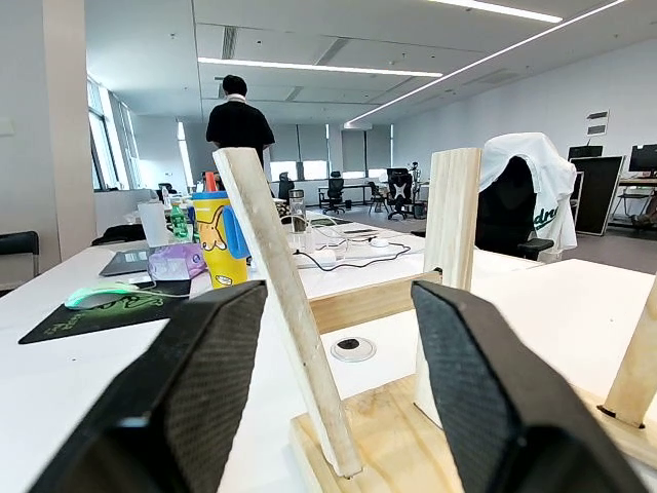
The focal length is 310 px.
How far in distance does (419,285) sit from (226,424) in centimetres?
6.2

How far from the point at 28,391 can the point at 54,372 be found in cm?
4.0

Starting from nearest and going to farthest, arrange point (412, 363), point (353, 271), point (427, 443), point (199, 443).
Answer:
point (199, 443), point (427, 443), point (412, 363), point (353, 271)

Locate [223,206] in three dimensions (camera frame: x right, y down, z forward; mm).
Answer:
(-204, -113, 565)

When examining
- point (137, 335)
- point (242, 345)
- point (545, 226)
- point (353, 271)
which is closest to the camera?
point (242, 345)

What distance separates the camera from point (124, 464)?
4.8 centimetres

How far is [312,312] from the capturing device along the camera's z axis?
0.643 feet

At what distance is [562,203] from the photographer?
1.489 metres

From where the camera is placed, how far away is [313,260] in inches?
31.10

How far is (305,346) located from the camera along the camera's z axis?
182 mm

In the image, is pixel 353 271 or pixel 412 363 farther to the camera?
pixel 353 271

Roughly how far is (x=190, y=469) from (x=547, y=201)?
1790 mm

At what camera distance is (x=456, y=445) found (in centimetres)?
6.9

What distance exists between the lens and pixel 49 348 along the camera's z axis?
459mm

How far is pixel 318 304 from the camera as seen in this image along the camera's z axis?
0.197 m

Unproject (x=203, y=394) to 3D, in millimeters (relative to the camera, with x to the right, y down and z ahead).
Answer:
(-26, 25, 62)

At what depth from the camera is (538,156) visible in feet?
4.803

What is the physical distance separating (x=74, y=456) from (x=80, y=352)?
523 millimetres

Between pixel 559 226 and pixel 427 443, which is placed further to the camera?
pixel 559 226

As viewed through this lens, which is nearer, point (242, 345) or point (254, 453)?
point (242, 345)

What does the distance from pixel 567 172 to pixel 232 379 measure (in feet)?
5.900

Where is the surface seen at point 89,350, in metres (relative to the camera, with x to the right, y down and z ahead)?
(-0.350, 0.116, 0.445)

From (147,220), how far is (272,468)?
1206 millimetres
